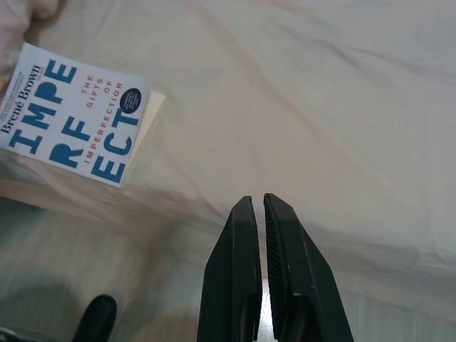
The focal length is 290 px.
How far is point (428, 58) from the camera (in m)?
0.426
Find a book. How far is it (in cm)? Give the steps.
Pixel: (80, 117)
Endpoints: (60, 166), (94, 67)
Size in pixels = sqrt((94 - 60)^2 + (166 - 67)^2) = 105 px
Actual size: about 13.9 cm
Depth = focal length * actual size / size in pixels = 290 * 13.9 / 105 = 38.4 cm
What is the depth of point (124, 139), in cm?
35.3
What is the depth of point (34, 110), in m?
0.372
